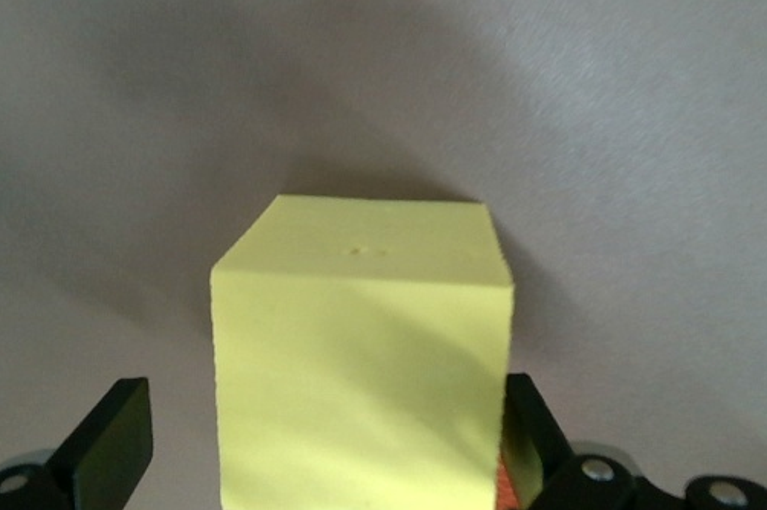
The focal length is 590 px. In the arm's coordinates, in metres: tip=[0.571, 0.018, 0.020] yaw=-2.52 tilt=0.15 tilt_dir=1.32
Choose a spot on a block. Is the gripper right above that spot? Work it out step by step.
Block: pixel (362, 313)
Where the gripper would land: (325, 386)
Error right in the picture ≈ 0.014 m
Error up in the picture ≈ 0.038 m
Picture right, in the arm's axes = (cos(yaw), sin(yaw)) = (cos(-2.52), sin(-2.52)) = (-0.813, -0.582)
Picture up, in the arm's axes = (-sin(yaw), cos(yaw)) = (0.582, -0.813)
Move = error right * picture right + error up * picture up = 0.014 * (-0.813, -0.582) + 0.038 * (0.582, -0.813) = (0.011, -0.039) m
New position = tip + move = (0.571, 0.018) + (0.011, -0.039) = (0.582, -0.021) m
Length of the move = sqrt(0.011^2 + (-0.039)^2) = 0.041 m
Lined up (within 0.02 m)? 0.041 >= 0.02, so no
